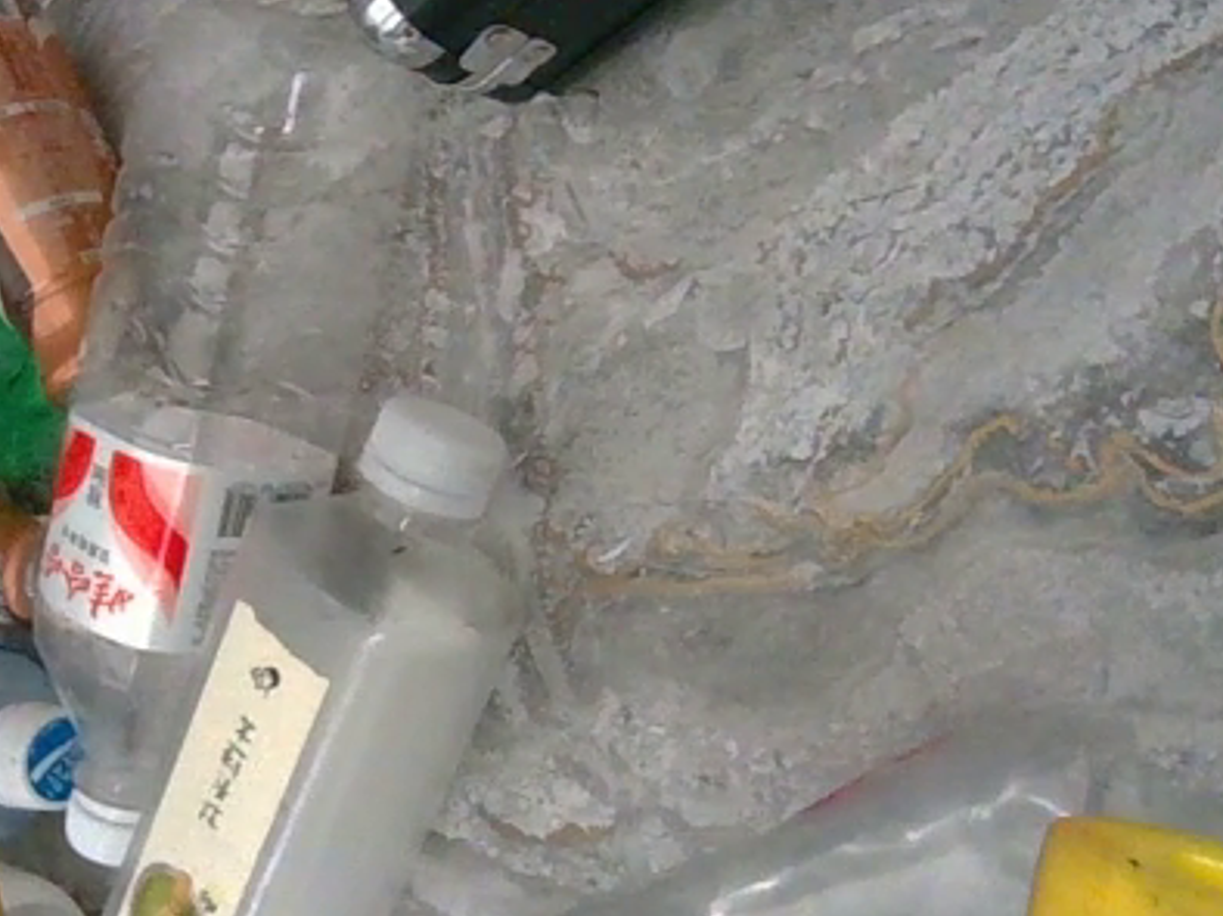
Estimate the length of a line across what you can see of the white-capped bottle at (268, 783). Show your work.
True span ≈ 6.1 cm
Endpoints: (181, 751), (420, 840)
Span in pixels = √((420 − 181)² + (840 − 751)²) = 255 px
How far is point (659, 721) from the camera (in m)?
0.274
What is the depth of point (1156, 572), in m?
0.215
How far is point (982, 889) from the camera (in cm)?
18.2
